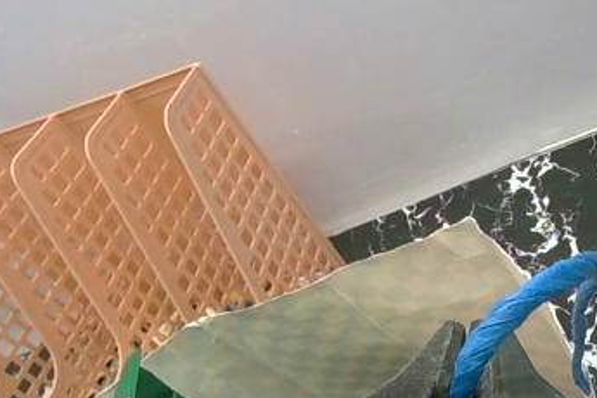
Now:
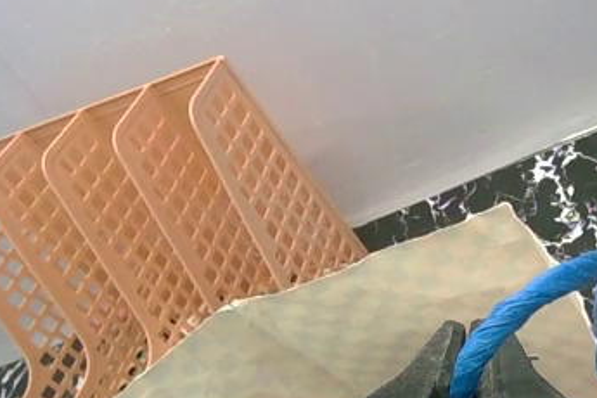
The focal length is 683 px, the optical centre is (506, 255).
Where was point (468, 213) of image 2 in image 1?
[443, 223]
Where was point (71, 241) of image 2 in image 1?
[40, 248]
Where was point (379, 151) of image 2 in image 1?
[356, 160]
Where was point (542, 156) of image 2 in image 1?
[518, 167]
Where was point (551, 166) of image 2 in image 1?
[526, 177]
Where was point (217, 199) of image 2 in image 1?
[191, 207]
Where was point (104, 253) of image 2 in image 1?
[74, 260]
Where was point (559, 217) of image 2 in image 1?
[535, 227]
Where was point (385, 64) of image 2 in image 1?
[362, 74]
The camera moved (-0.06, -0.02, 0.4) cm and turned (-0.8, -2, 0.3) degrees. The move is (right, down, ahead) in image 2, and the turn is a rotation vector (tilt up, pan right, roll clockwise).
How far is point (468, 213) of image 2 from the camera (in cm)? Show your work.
Match in image 1: (443, 223)
Lens distortion: small
Without the rotation = (443, 223) rotated by (0.8, 2, -0.3) degrees = (467, 214)
Disparity in x = 467 - 468 = -1 px, too small to triangulate
Depth ≈ 75.6 cm
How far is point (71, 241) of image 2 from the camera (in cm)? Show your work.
Match in image 1: (40, 248)
Lens distortion: too large to triangulate
Depth ≈ 67.1 cm
